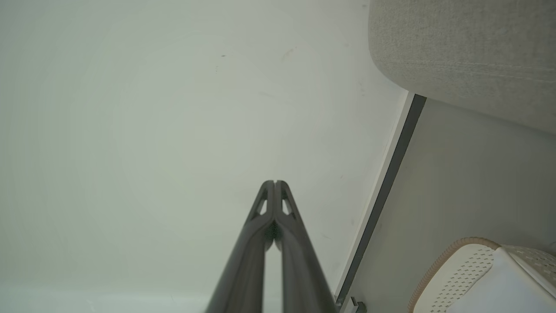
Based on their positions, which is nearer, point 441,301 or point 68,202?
point 441,301

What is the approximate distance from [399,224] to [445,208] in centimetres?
19.1

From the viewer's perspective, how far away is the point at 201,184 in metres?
0.715

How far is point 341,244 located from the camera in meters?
0.903

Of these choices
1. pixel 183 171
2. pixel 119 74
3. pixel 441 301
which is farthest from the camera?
pixel 183 171

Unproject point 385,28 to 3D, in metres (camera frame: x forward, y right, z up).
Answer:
(0.276, 0.143, 0.192)

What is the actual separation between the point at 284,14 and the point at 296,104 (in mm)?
218

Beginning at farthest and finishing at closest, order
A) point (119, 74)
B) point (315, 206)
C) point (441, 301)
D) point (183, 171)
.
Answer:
point (315, 206) → point (183, 171) → point (119, 74) → point (441, 301)

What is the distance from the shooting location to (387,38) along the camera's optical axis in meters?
0.279

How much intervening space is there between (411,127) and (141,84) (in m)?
0.799

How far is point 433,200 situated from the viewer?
0.592 m

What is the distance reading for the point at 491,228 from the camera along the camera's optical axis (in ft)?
1.421

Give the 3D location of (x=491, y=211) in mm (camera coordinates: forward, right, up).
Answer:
(438, 461, -84)

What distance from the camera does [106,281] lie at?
2.974ft

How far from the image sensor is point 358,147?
69.4cm

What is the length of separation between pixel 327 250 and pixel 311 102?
0.626 meters

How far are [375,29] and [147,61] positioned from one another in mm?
533

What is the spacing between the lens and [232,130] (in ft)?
2.085

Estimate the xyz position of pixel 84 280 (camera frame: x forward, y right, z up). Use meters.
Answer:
(0.895, -0.855, -0.478)

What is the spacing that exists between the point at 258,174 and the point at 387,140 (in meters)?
0.438

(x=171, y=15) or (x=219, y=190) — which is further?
(x=219, y=190)

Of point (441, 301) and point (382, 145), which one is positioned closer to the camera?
point (441, 301)

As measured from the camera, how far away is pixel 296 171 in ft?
2.356
